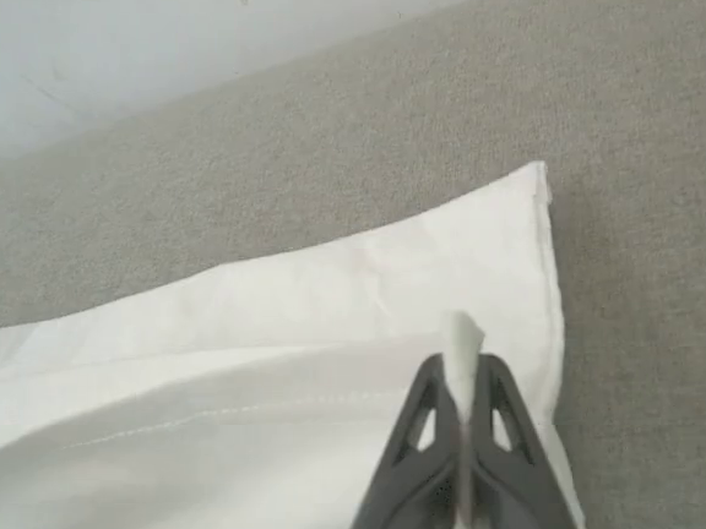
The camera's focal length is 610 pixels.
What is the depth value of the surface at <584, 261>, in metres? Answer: Maybe 0.221 metres.
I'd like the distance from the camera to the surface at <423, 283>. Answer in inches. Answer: Around 9.2 inches.
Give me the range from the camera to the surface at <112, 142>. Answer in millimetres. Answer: About 479 millimetres from the camera.
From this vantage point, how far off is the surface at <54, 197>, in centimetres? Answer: 47.2 centimetres.
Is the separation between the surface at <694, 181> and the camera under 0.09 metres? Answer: no
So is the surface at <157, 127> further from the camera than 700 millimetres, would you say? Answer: no
